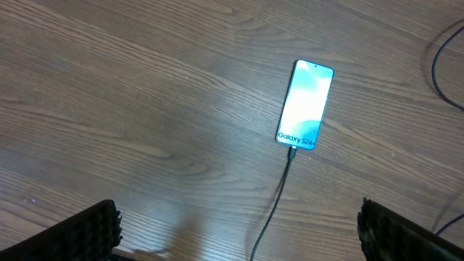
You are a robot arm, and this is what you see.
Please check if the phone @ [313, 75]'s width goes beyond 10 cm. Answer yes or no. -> no
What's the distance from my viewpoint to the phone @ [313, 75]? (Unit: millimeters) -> about 430 mm
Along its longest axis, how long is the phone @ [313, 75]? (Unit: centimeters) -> about 15.5 cm
